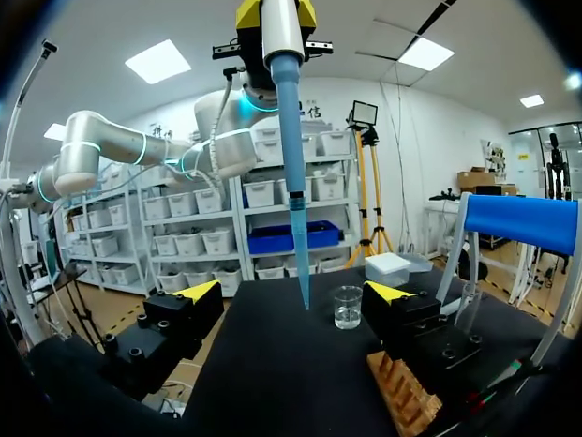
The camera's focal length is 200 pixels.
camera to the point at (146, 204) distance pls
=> 1750 mm
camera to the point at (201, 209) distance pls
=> 1815 mm
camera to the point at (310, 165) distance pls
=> 2132 mm
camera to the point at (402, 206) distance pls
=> 2376 mm
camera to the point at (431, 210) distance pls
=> 1962 mm
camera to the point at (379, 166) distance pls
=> 2312 mm
